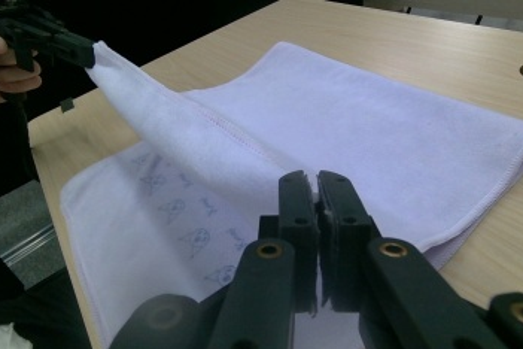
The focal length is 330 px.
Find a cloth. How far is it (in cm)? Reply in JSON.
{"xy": [163, 206], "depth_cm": 33.3}
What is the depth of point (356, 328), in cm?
21.6
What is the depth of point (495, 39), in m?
0.44
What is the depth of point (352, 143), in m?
0.35
